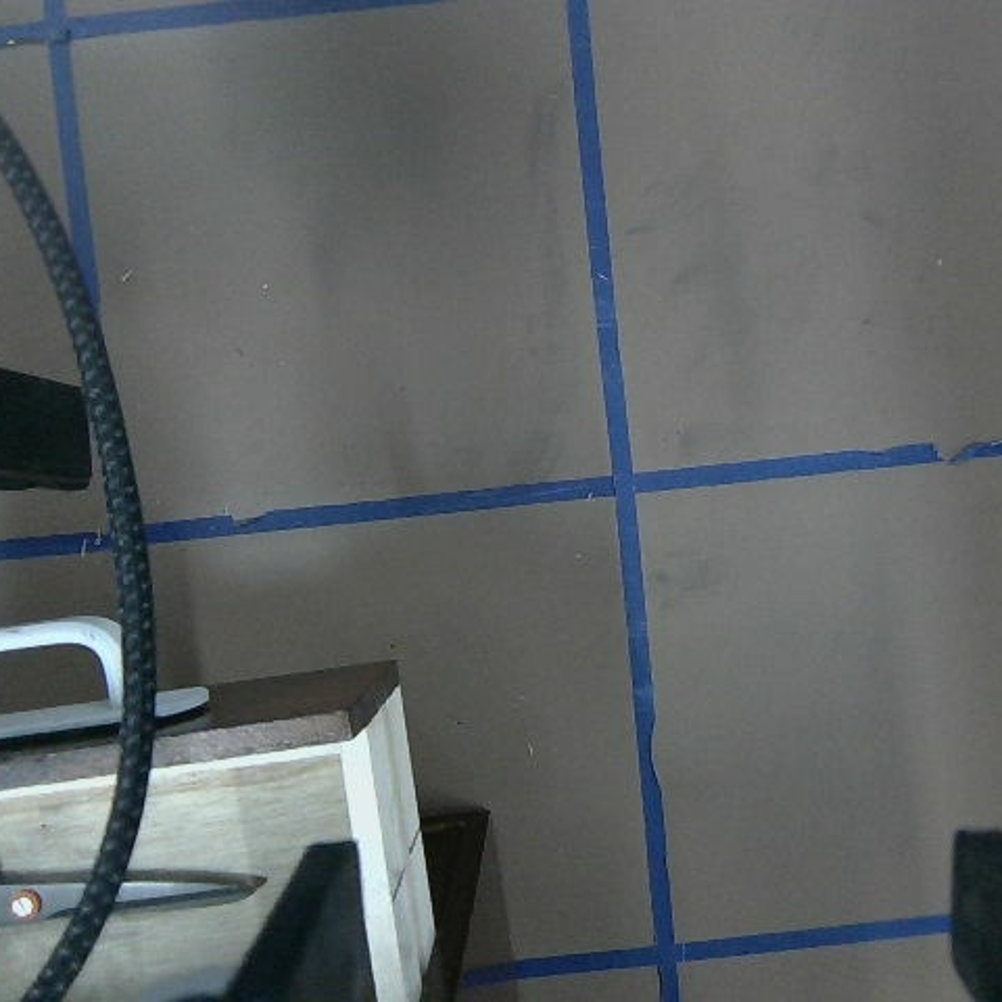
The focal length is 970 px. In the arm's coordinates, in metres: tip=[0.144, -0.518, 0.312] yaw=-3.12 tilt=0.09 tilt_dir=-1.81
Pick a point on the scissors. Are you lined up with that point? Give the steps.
Scissors: pixel (11, 904)
Where the gripper would land: (595, 610)
Gap right in the picture ≈ -0.220 m
Gap up in the picture ≈ -0.087 m
Picture right, in the arm's axes = (cos(yaw), sin(yaw)) = (cos(-3.12), sin(-3.12)) = (-1.000, -0.022)
Picture up, in the arm's axes = (-sin(yaw), cos(yaw)) = (0.022, -1.000)
Move = gap right × picture right + gap up × picture up = -0.220 × (-1.000, -0.022) + (-0.087) × (0.022, -1.000) = (0.218, 0.092) m
New position = tip + move = (0.144, -0.518) + (0.218, 0.092) = (0.362, -0.426) m
Length of the move = √(0.218² + 0.092²) = 0.237 m
Lined up (within 0.02 m)? 0.237 ≥ 0.02, so no
